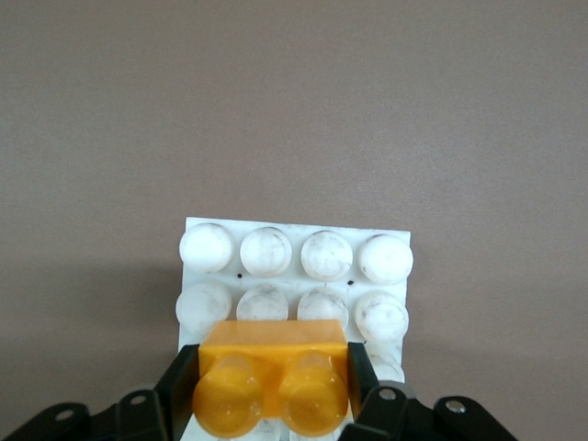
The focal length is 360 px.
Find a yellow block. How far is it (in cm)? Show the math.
Position in the image: (264, 369)
Edge pixels: (269, 321), (270, 417)
Size in pixels = √((270 - 269)² + (417 - 321)²) = 96 px
True size ≈ 3.9 cm
Depth = focal length × true size / size in pixels = 360 × 3.9 / 96 = 14.6 cm
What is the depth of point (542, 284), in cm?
20.4
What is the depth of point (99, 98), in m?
0.205
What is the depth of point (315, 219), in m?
0.204
